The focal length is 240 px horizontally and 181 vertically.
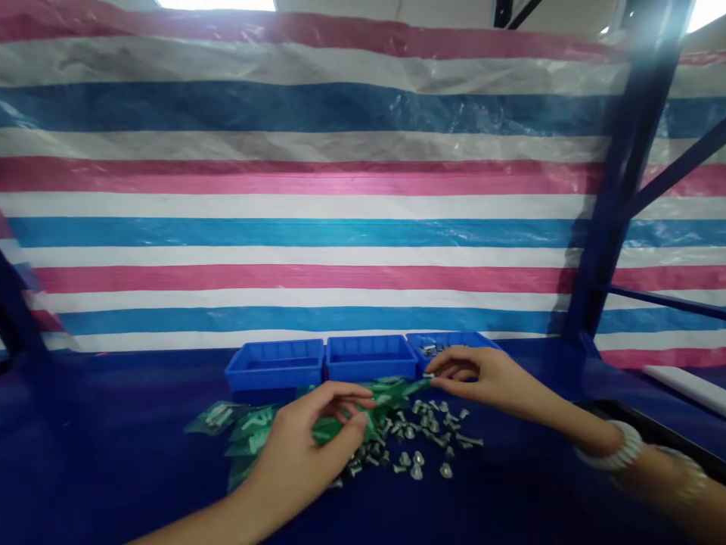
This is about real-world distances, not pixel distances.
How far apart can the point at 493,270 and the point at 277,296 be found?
1.573ft

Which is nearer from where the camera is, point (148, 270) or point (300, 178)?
point (300, 178)

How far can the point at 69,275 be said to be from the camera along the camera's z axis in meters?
0.464

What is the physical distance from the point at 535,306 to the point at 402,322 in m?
0.296

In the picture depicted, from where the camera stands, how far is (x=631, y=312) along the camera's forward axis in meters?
0.600

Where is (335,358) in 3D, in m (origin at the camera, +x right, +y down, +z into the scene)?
(-0.053, 0.217, 0.461)

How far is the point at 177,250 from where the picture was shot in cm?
48.6

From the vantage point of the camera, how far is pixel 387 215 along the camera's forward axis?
483mm

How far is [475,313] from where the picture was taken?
1.897 feet

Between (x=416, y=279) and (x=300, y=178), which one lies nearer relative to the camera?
(x=300, y=178)

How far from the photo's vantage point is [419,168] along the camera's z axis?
43.2 cm

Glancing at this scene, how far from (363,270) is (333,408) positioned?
13.36 inches

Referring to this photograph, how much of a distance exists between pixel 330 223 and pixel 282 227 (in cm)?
9.8

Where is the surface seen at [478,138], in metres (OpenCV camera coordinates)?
(0.194, -0.301, 0.419)

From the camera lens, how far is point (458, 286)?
540mm

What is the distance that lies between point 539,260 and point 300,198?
51.7 centimetres

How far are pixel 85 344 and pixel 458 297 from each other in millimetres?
840

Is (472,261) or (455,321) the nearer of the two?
(472,261)

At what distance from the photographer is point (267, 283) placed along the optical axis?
530mm

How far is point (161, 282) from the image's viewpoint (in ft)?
1.638

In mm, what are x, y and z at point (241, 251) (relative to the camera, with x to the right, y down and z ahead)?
(-260, -59, 500)
